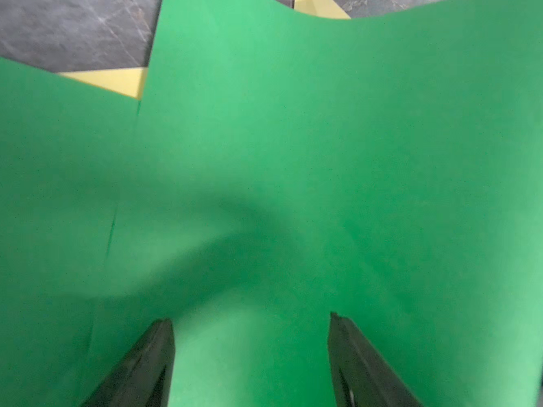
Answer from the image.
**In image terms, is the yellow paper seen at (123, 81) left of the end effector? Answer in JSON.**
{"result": true}

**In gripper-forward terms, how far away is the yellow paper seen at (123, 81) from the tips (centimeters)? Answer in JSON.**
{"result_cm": 3.4}

